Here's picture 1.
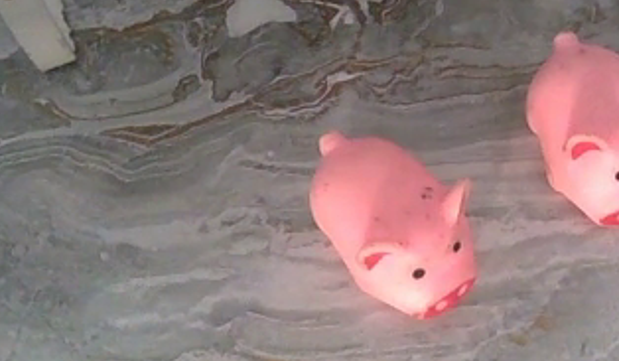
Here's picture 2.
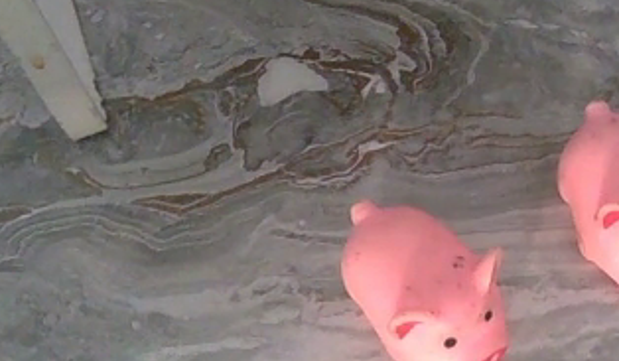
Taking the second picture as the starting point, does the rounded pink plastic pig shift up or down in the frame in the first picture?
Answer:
up
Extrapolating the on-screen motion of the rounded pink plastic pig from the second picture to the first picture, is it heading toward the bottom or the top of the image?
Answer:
the top
